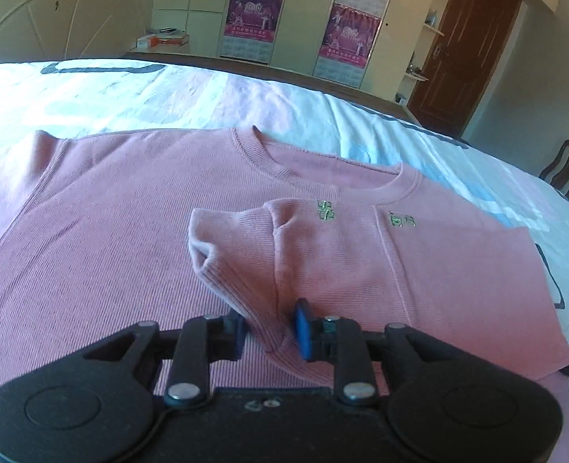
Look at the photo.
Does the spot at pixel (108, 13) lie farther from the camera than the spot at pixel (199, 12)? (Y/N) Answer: N
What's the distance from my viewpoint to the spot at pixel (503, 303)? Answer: 208 millimetres
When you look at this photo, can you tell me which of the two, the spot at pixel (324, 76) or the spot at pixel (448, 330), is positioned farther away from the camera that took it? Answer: the spot at pixel (324, 76)
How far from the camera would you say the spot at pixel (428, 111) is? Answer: 2733 millimetres
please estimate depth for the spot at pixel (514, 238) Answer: 283 millimetres
